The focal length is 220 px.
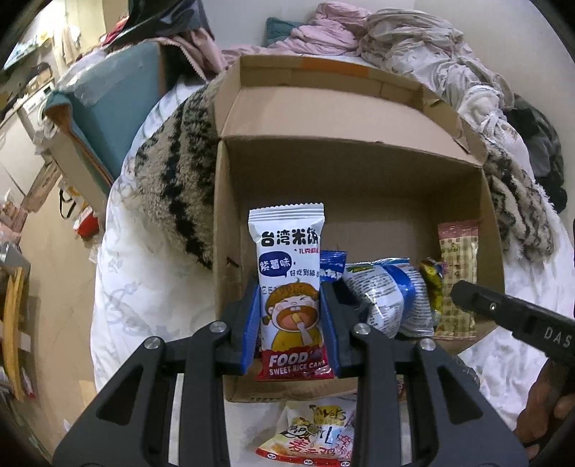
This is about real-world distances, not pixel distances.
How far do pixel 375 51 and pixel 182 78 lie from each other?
0.989m

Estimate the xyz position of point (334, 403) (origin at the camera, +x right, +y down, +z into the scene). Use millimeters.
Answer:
(37, 143, 139)

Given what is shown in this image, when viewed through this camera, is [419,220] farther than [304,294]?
Yes

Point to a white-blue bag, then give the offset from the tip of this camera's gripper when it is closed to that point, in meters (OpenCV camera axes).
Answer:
(386, 291), offset (0.089, 0.021, 0.052)

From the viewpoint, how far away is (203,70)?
1.883 feet

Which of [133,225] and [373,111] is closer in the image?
[373,111]

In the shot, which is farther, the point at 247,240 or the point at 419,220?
the point at 419,220

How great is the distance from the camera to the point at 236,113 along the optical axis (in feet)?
0.587

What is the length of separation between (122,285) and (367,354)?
29.6 cm

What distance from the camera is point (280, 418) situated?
16.3 centimetres

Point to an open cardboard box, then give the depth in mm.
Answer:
(359, 201), 261 mm

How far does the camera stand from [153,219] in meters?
0.211

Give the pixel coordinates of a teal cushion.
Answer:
(108,108)

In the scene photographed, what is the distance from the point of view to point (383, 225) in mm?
257

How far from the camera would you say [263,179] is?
20.8 centimetres

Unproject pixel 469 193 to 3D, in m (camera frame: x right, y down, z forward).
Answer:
(0.225, -0.046, 0.206)

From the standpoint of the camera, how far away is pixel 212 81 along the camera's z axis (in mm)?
231

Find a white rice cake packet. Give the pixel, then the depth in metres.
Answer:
(289, 277), 0.111 metres

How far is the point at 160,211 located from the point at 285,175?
138 millimetres

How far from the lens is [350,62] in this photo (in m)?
0.244

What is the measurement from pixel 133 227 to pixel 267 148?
25.4cm
